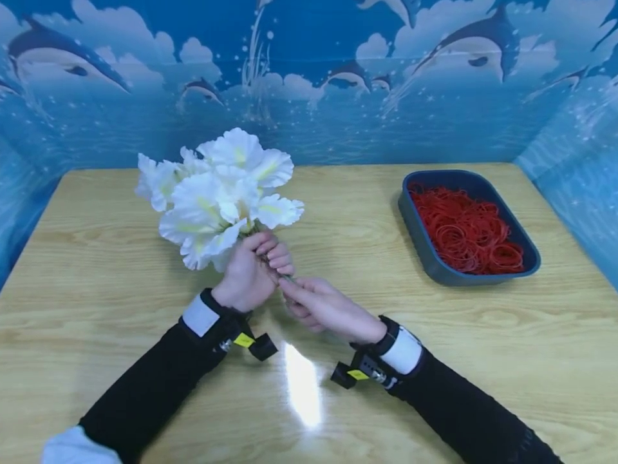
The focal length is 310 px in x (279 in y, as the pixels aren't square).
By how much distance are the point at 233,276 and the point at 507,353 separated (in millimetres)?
414

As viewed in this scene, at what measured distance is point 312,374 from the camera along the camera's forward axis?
425 mm

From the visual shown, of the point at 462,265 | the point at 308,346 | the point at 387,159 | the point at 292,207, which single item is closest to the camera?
the point at 292,207

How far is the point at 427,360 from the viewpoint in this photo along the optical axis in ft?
1.17

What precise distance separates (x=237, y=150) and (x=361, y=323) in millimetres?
263

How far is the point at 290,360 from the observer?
16.84 inches

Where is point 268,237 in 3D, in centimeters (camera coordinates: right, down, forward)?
(-5.3, 0.8, 38.8)

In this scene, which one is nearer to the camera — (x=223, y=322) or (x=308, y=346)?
(x=223, y=322)

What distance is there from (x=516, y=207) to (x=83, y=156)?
0.90m

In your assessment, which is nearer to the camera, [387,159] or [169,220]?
[169,220]

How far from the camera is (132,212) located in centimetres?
55.3

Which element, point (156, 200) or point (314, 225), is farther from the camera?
point (314, 225)

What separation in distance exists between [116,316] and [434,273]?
510 mm

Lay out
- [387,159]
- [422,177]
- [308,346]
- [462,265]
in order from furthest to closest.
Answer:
[387,159] → [422,177] → [462,265] → [308,346]

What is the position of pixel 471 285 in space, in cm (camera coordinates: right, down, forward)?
(25.8, 9.5, 52.8)

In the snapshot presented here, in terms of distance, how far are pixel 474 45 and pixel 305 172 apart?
13.83 inches

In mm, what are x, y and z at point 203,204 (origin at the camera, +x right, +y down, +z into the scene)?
(-120, -35, 337)

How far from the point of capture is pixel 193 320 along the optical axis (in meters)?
0.32

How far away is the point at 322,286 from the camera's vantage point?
1.245 ft

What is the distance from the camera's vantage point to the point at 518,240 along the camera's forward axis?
54.1 cm

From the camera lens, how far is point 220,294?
33.2 cm

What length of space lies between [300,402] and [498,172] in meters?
0.70

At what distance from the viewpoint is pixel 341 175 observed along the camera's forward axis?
0.67 m
